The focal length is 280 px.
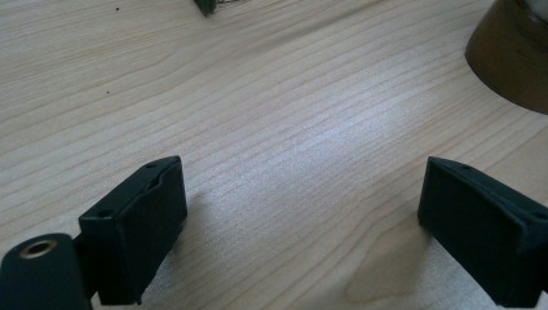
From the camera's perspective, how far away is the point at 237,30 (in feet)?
0.484

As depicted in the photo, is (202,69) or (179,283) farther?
(202,69)

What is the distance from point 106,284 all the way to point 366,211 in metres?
0.082

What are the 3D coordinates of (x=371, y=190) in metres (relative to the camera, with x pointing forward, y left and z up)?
(0.106, -0.037, -0.013)

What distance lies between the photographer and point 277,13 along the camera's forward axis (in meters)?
0.154

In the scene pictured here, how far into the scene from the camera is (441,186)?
0.258 ft

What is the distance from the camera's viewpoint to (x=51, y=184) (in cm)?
10.7

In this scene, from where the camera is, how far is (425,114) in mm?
122

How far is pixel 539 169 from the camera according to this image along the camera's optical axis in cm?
10.9

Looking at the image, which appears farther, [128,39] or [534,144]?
[128,39]

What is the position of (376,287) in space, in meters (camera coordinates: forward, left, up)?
(0.090, -0.033, -0.043)

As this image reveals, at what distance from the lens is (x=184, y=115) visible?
0.400 ft

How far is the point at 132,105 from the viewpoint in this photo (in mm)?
125

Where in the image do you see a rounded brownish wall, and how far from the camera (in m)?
(511, 58), 0.116 m

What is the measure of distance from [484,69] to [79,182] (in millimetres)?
180

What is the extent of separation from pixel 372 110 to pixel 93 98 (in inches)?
4.94

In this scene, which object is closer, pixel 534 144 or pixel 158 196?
pixel 158 196

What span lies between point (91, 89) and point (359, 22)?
0.456 ft
